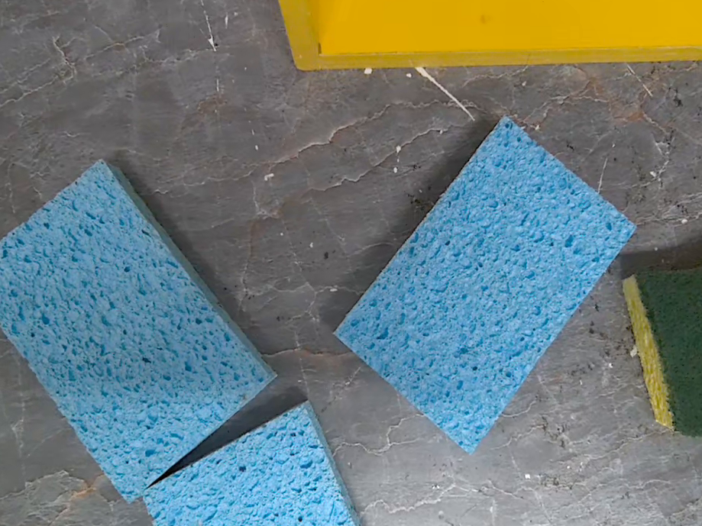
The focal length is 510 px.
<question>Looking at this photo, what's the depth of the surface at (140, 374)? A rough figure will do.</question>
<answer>~22 centimetres.</answer>
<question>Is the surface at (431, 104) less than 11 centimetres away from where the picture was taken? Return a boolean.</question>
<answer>False</answer>
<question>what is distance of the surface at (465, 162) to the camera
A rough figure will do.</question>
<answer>~25 centimetres.</answer>
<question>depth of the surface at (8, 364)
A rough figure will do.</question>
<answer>~24 centimetres.</answer>
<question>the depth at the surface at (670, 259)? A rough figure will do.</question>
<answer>~24 centimetres.</answer>
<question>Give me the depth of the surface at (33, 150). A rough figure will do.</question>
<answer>~26 centimetres.</answer>
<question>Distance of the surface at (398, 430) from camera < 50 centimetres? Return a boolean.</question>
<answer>True</answer>
